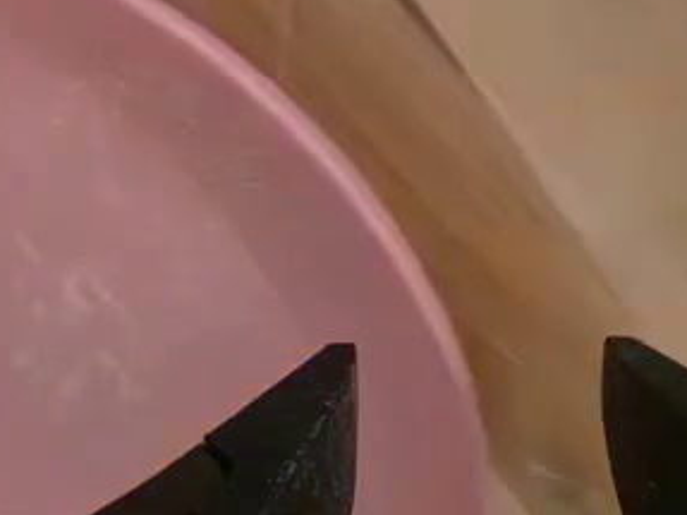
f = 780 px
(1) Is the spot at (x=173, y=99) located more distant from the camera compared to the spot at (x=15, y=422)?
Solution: nope
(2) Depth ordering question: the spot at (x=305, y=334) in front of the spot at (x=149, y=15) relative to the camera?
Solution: nope
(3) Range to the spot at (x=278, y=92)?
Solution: ~14 centimeters
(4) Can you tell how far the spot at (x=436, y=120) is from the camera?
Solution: ~13 centimeters
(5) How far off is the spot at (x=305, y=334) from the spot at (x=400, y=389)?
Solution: ~2 centimeters
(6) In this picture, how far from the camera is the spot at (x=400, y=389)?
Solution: ~15 centimeters
